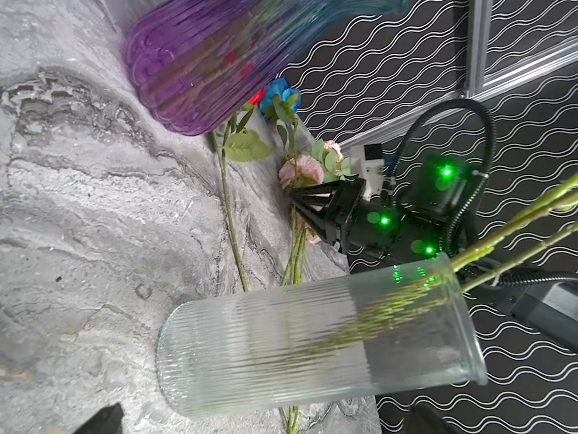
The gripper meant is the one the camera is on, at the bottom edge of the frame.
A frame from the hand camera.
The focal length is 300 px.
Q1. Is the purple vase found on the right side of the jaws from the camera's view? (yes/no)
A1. No

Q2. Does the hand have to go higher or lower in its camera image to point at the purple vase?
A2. Up

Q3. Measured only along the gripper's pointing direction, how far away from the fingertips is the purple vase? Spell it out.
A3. Nine inches

